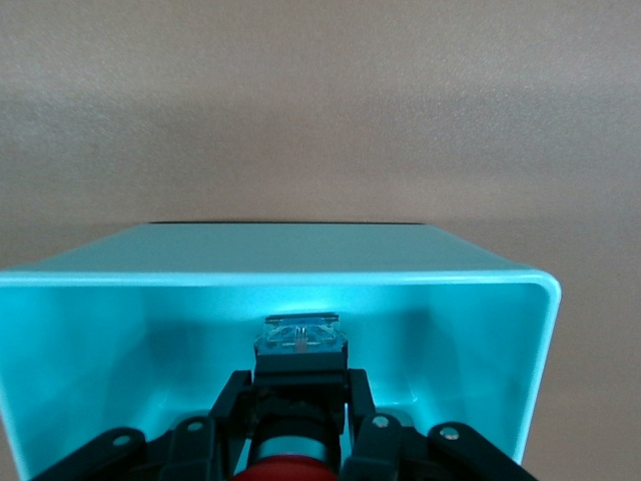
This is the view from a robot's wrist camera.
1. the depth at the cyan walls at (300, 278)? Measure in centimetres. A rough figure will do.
Around 9 cm.
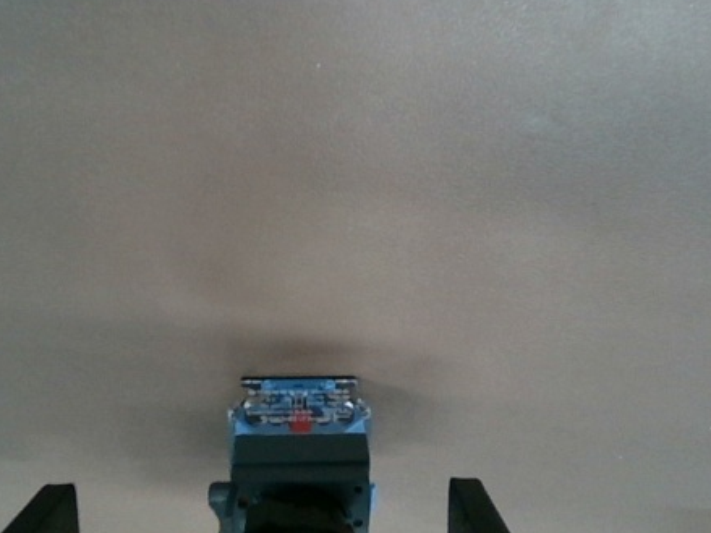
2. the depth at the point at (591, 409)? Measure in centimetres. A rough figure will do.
Around 19 cm.
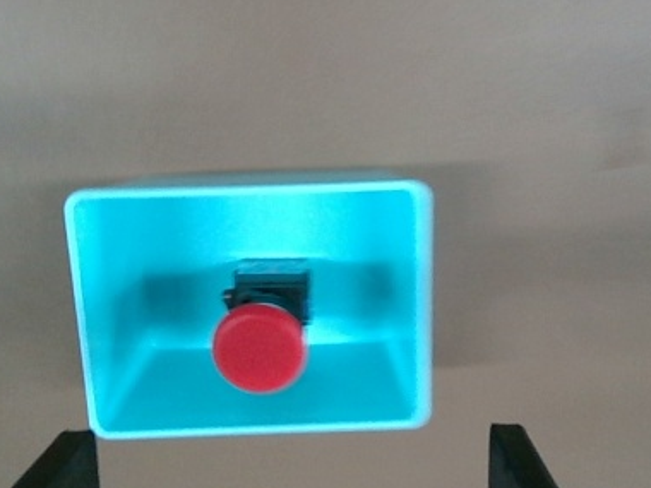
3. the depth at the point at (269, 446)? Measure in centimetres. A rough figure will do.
Around 37 cm.
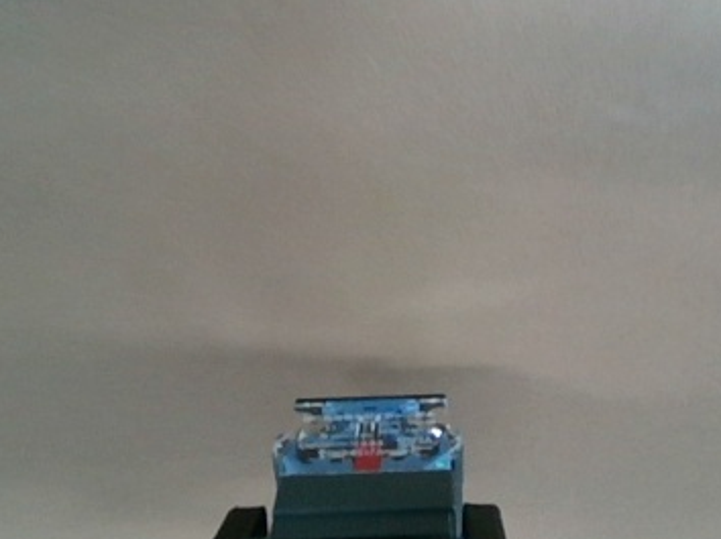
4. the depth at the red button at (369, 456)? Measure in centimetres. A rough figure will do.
Around 15 cm.
